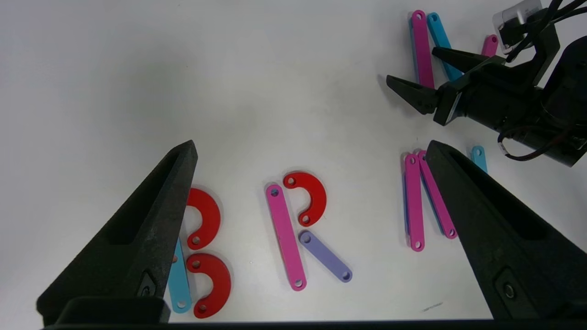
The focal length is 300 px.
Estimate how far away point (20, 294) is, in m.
0.302
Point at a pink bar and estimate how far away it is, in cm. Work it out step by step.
Pixel: (274, 193)
Endpoints: (272, 185), (300, 290)
Size in the image = √((300 − 272)² + (290 − 185)²) = 109 px
Actual size ≈ 13.2 cm
Depth = focal length × actual size / size in the image = 300 × 13.2 / 109 = 36.3 cm
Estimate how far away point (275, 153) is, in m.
0.367
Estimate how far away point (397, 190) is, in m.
0.402
